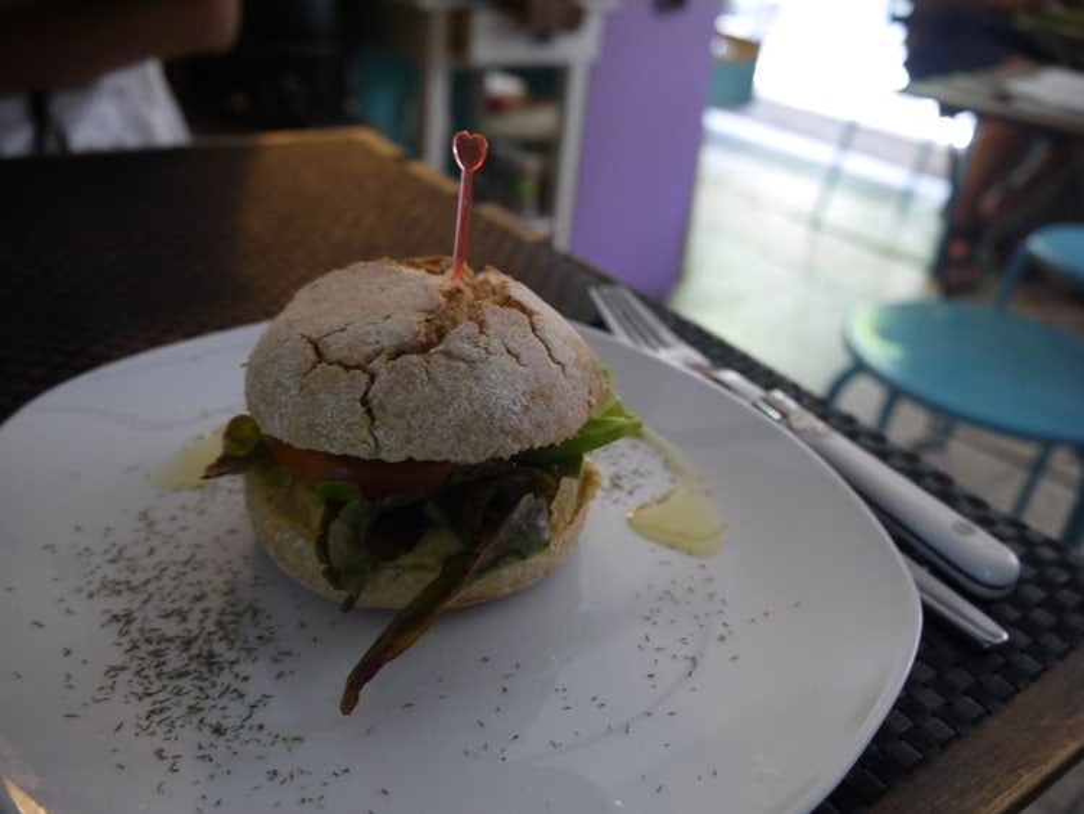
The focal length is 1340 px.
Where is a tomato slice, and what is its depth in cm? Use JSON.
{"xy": [360, 470], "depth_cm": 39.7}
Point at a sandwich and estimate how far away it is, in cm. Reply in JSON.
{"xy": [418, 440], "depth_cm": 38.6}
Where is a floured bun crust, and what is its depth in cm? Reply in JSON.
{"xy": [419, 367], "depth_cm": 39.0}
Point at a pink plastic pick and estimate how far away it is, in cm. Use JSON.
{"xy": [467, 166], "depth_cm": 39.7}
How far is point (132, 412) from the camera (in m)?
0.466
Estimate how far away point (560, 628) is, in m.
0.396
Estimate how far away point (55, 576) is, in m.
0.392
